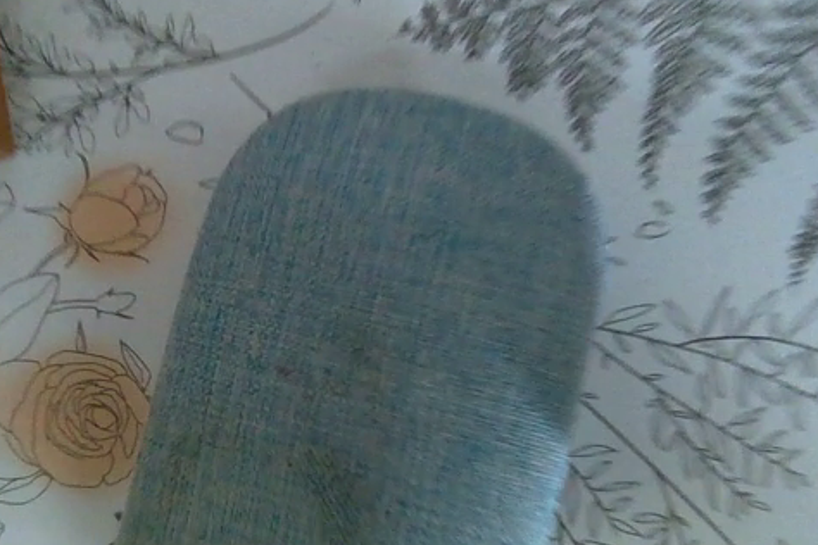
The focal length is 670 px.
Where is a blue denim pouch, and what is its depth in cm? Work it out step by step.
Location: (354, 380)
Opposite edges: (152, 408), (551, 510)
Size in pixels = sqrt((551 - 152)^2 + (510 - 408)^2) = 412 px
True size ≈ 5.8 cm
Depth = focal length * true size / size in pixels = 670 * 5.8 / 412 = 9.4 cm
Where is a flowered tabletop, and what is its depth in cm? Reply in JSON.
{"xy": [751, 206], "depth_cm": 11.8}
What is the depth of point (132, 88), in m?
0.13
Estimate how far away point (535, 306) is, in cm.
9.0
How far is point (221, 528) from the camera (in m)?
0.09
